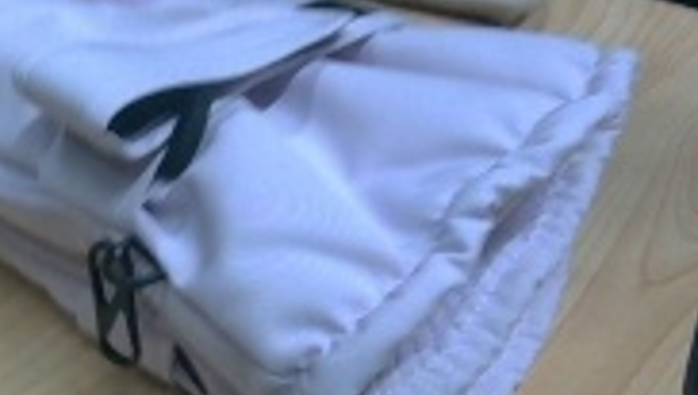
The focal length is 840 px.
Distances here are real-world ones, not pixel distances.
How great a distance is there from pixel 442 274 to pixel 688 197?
17.0 centimetres

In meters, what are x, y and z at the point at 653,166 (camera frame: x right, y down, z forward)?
(0.098, -0.010, 0.293)

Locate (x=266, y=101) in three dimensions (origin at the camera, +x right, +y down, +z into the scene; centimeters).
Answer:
(-1.5, -1.7, 15.2)

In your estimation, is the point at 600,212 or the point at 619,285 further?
the point at 600,212

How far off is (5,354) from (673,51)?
1.025 ft

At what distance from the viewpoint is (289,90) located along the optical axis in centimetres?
15.6

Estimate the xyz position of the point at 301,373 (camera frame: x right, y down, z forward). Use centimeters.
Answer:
(-0.7, 2.6, 12.4)

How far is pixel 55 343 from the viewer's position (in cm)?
18.5

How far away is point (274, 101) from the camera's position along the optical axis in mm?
153

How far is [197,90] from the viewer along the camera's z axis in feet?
0.456

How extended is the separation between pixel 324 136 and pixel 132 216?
3.8 cm

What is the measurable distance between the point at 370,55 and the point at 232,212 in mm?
49

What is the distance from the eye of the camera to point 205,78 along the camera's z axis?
0.140 m

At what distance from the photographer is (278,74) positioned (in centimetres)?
15.4

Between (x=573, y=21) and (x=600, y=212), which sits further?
(x=573, y=21)

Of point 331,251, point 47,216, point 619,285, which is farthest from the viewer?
point 619,285

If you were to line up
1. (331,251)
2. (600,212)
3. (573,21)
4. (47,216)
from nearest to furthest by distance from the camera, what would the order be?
(331,251)
(47,216)
(600,212)
(573,21)

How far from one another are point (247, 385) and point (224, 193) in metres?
0.031

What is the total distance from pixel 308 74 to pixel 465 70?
0.099ft

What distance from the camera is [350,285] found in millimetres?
129

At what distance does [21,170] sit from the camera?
0.153 meters

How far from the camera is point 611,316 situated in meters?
0.223

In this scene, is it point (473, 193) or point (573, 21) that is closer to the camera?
point (473, 193)
